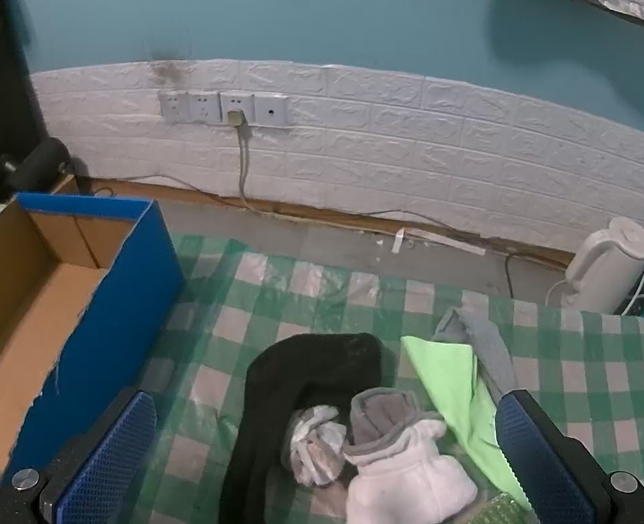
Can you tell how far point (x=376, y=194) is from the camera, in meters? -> Somewhere near 0.98 m.
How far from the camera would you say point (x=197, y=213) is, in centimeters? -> I'd say 110 cm.
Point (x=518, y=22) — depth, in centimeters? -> 60 cm from the camera.
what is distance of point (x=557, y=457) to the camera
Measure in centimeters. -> Looks like 7 cm.
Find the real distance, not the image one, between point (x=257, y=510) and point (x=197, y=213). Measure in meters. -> Roughly 0.94 m in a straight line.
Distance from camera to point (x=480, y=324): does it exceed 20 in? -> nope
